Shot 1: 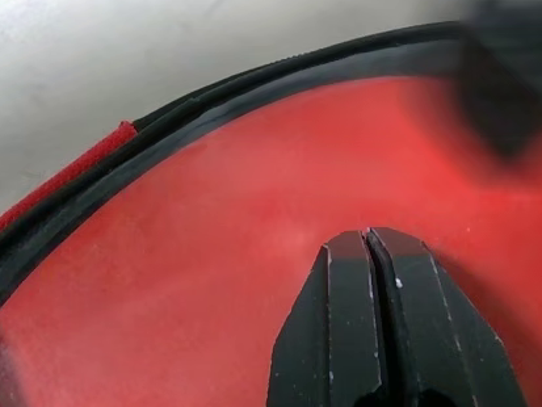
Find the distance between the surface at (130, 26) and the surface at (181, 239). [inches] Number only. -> 3.2
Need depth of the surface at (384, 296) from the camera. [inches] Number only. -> 3.0
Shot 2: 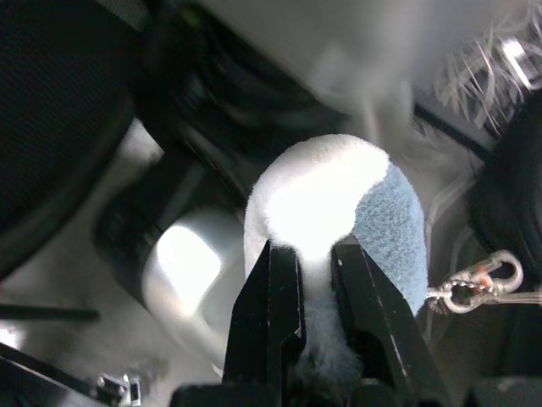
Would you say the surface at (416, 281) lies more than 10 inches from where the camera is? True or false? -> false
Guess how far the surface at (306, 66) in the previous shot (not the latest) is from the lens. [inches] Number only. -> 5.1
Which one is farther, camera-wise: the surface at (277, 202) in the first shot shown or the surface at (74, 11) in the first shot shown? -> surface at (74, 11) in the first shot shown
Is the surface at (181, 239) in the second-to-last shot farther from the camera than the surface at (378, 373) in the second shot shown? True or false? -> true
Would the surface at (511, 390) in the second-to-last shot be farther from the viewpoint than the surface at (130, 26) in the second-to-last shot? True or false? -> false
